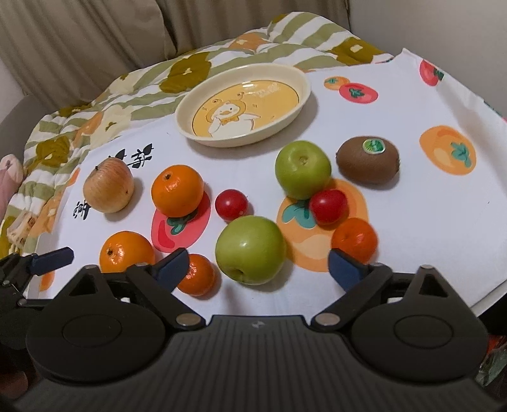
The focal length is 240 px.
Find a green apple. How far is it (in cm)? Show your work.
Position in the image: (250, 245)
Opposite edges: (218, 238), (284, 260)
Span in the image = √((284 − 218)² + (260 − 238)²) = 70 px
Real span ≈ 5.2 cm
Distance = focal length × real span / span in the image = 240 × 5.2 / 70 = 17.8 cm
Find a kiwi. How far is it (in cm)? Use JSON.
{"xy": [365, 159], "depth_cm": 19.9}
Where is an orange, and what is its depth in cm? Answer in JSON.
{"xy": [178, 188], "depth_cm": 22.5}
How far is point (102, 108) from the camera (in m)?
0.960
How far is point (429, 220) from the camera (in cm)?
18.0
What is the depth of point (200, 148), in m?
0.312
